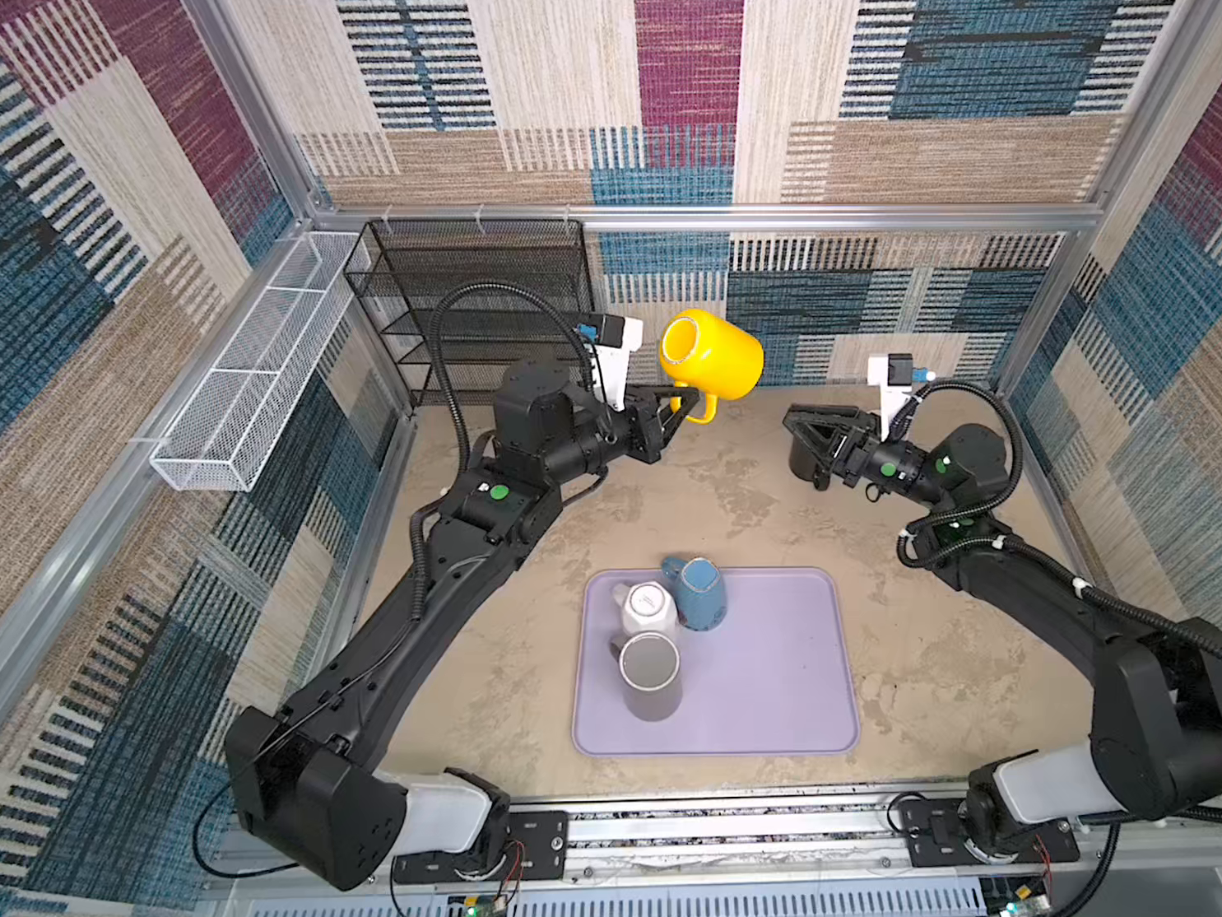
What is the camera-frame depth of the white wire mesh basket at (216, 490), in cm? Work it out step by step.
Edge pixels: (179, 490), (252, 491)
True span ≈ 7.5 cm
Span in pixels = sqrt((252 - 179)^2 + (491 - 490)^2) = 73 px
Focal length ≈ 620 px
Depth = focal length * true span / span in pixels = 620 * 7.5 / 73 = 63.7 cm
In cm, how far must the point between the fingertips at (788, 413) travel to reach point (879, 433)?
10.5
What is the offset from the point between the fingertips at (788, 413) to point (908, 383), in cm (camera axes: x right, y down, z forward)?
11.8, -2.9, -5.9
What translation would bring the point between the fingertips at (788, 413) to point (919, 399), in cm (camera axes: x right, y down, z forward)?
13.1, -1.2, -5.5
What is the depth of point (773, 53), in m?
0.80
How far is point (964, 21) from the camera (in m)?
0.78
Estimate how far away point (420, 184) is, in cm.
93.0
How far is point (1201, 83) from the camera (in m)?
0.79
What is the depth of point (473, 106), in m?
0.84
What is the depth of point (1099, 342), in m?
0.99
